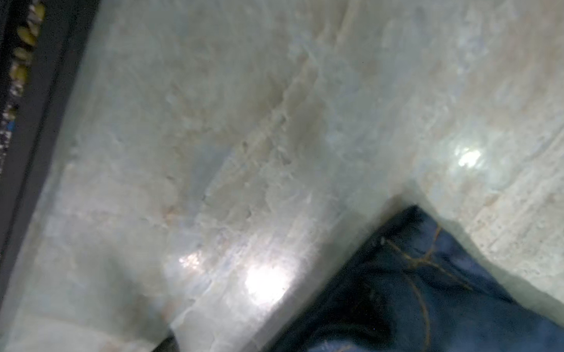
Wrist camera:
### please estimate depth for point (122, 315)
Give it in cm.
8.4cm

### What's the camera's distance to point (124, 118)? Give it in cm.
6.5cm

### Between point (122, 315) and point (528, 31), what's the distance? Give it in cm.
14.6cm

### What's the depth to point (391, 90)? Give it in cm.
7.3cm

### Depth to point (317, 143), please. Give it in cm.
7.5cm

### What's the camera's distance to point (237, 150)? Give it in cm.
7.2cm

